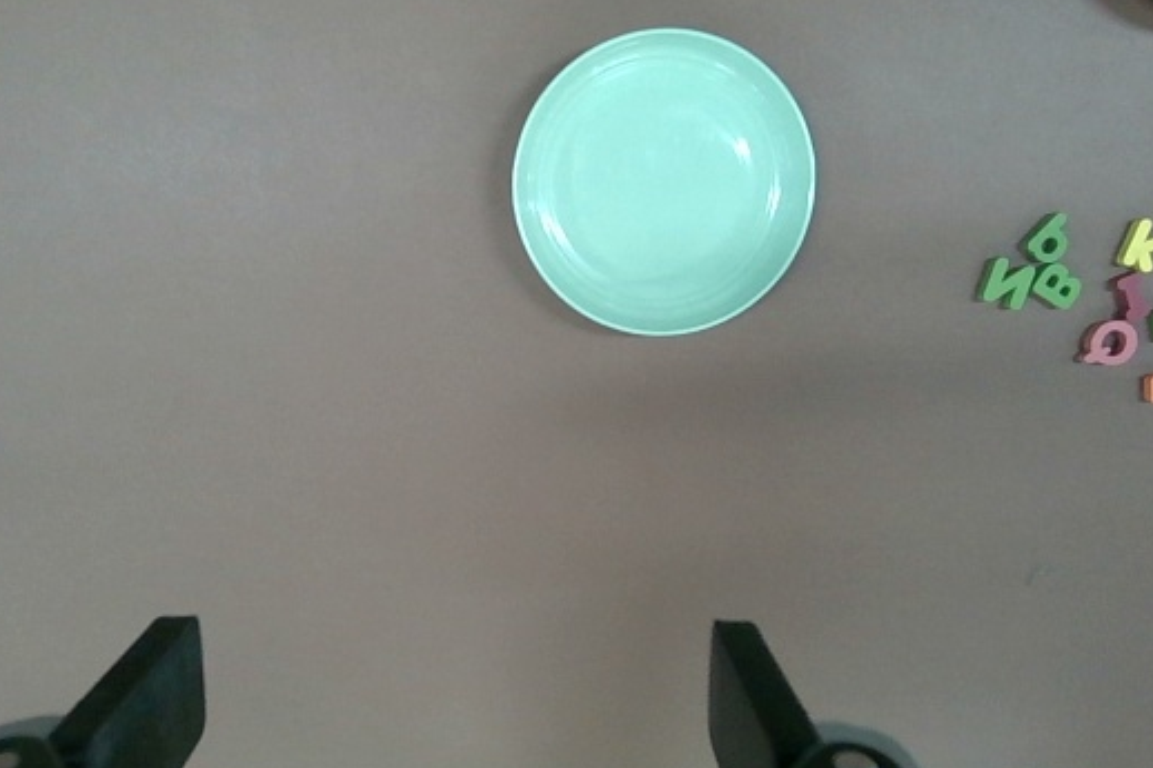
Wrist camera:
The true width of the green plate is 0.20 m.
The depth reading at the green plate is 0.59 m.
